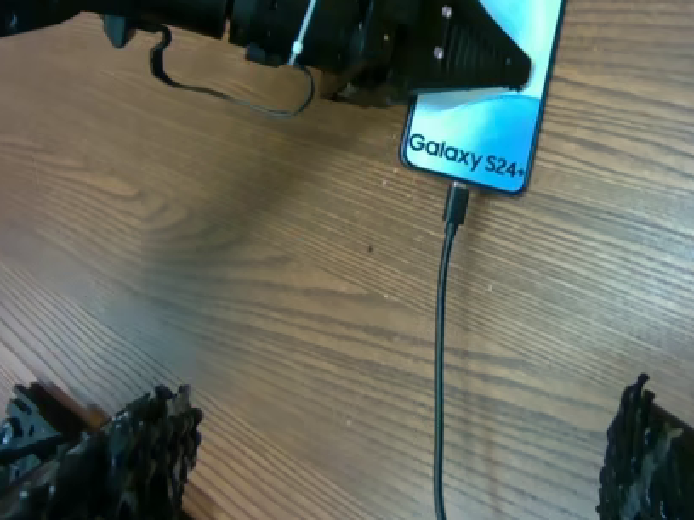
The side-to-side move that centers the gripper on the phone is 3 cm to the right.
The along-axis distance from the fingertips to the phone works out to 24 cm.
